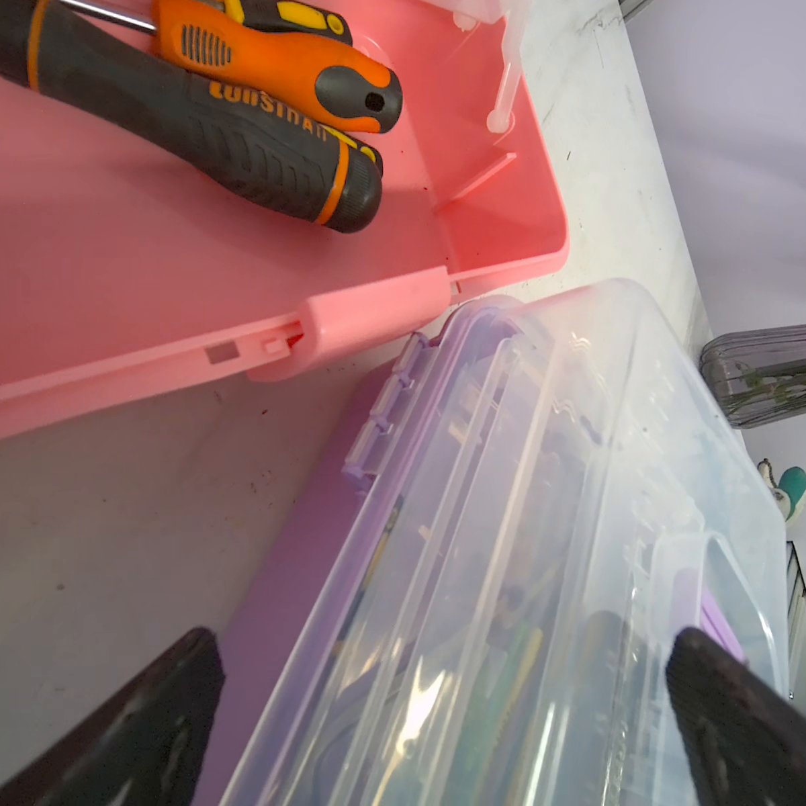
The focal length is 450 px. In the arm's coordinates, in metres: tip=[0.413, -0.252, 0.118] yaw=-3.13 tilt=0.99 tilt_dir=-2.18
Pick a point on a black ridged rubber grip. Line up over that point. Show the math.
Black ridged rubber grip: pixel (248, 141)
Spot straight below the gripper: (279, 605)
Offset right in the picture ≈ -0.039 m
Offset up in the picture ≈ 0.144 m
Picture right, in the arm's axes = (cos(yaw), sin(yaw)) = (cos(-3.13), sin(-3.13)) = (-1.000, -0.012)
Picture up, in the arm's axes = (-sin(yaw), cos(yaw)) = (0.012, -1.000)
Move = offset right * picture right + offset up * picture up = -0.039 * (-1.000, -0.012) + 0.144 * (0.012, -1.000) = (0.041, -0.144) m
Goal = tip + move = (0.413, -0.252) + (0.041, -0.144) = (0.454, -0.396) m
Length of the move = sqrt(0.041^2 + (-0.144)^2) = 0.150 m
Already lined up (within 0.02 m)? 0.150 >= 0.02, so no
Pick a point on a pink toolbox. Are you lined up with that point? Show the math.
Pink toolbox: pixel (46, 278)
Spot straight below the gripper: (279, 605)
Offset right in the picture ≈ -0.082 m
Offset up in the picture ≈ 0.092 m
Picture right, in the arm's axes = (cos(yaw), sin(yaw)) = (cos(-3.13), sin(-3.13)) = (-1.000, -0.012)
Picture up, in the arm's axes = (-sin(yaw), cos(yaw)) = (0.012, -1.000)
Move = offset right * picture right + offset up * picture up = -0.082 * (-1.000, -0.012) + 0.092 * (0.012, -1.000) = (0.083, -0.091) m
Goal = tip + move = (0.413, -0.252) + (0.083, -0.091) = (0.496, -0.343) m
Length of the move = sqrt(0.083^2 + (-0.091)^2) = 0.123 m
Lined up (within 0.02 m)? 0.123 >= 0.02, so no
